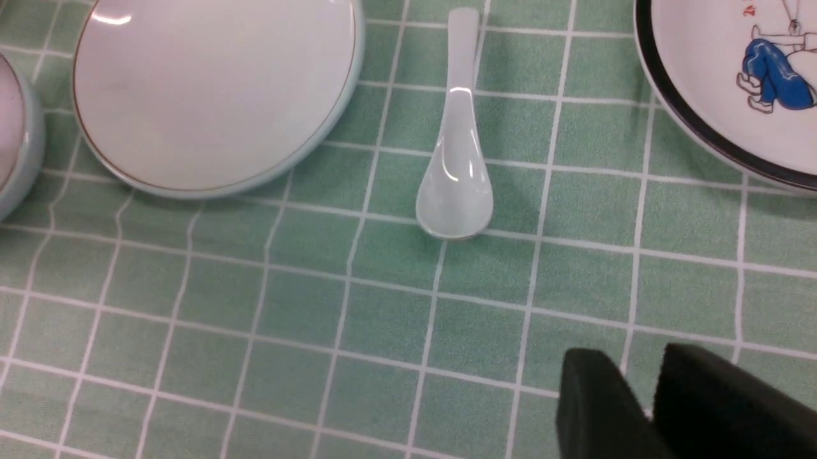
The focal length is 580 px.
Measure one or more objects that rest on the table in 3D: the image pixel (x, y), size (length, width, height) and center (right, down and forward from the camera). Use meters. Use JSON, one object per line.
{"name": "white spoon", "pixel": [454, 200], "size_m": [0.136, 0.037, 0.026], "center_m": [0.031, -0.059, 0.303]}

